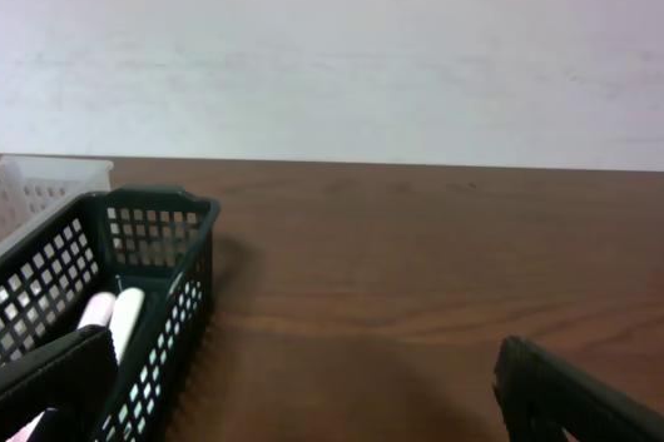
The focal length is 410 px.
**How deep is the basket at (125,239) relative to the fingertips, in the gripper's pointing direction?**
About 24.9 cm.

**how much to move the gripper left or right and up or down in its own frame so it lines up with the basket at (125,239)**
You'd move 16.0 cm left and 10.0 cm down.

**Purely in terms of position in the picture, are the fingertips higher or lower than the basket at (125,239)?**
In the picture, the fingertips appear lower than the basket at (125,239).

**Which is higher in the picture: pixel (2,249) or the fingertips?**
Pixel (2,249) is higher in the picture.

